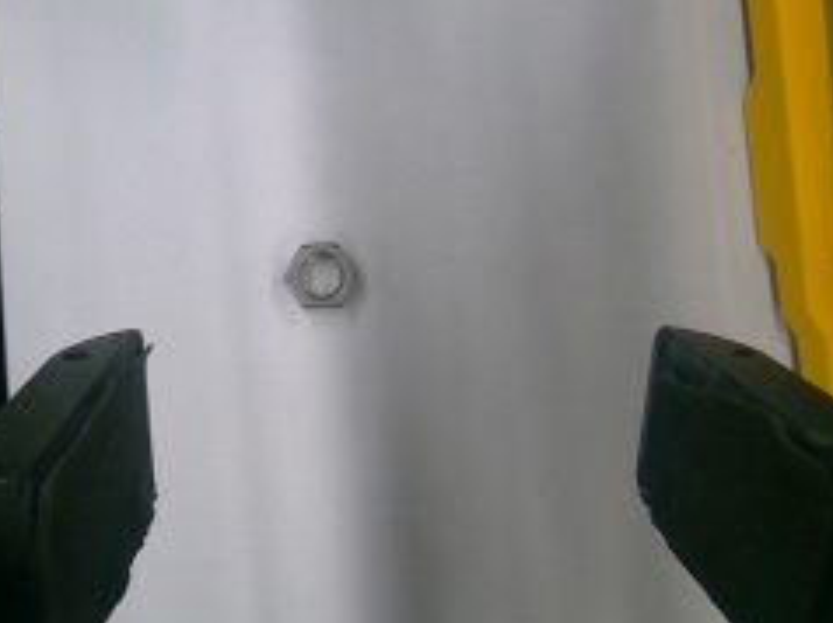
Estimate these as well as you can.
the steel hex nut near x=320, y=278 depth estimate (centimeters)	25
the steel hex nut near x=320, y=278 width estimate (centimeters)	2
